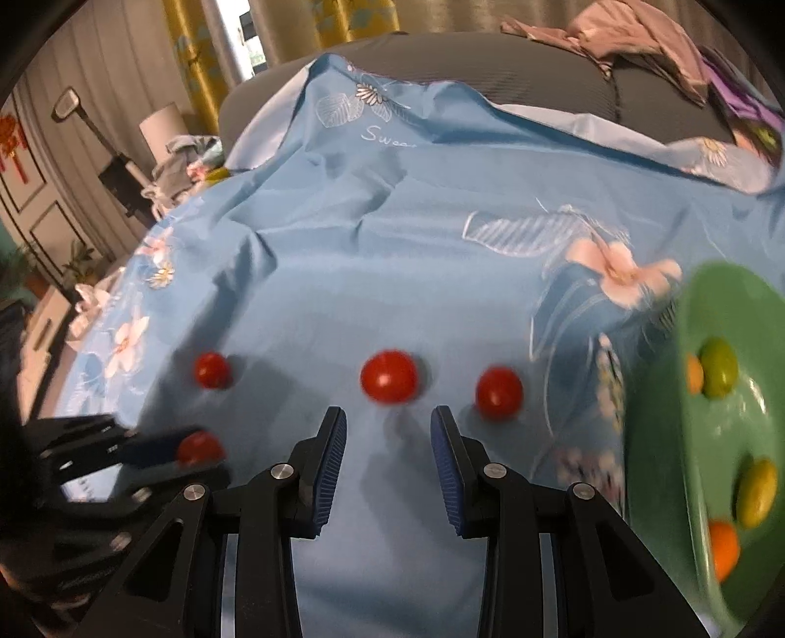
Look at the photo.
Could you estimate how far the larger red tomato @ (x=388, y=377) is from the camera?
Answer:
0.155m
What gripper opening do I need for the larger red tomato @ (x=388, y=377)?
Answer:
0.031m
Depth estimate for the cloth @ (x=461, y=233), please.
Answer:
0.209m
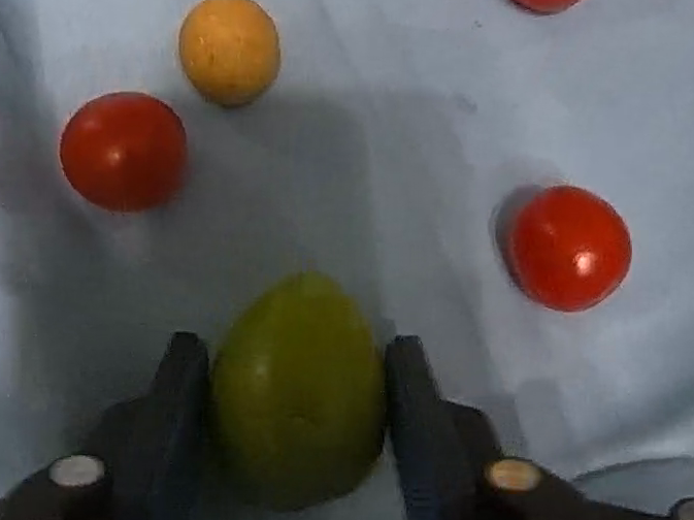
Could you estimate how far the green fruit @ (x=299, y=365) is from the camera?
Answer:
0.102m
What gripper opening do I need for the green fruit @ (x=299, y=365)?
Answer:
0.031m
Depth estimate for the red tomato @ (x=122, y=141), please.
Answer:
0.129m
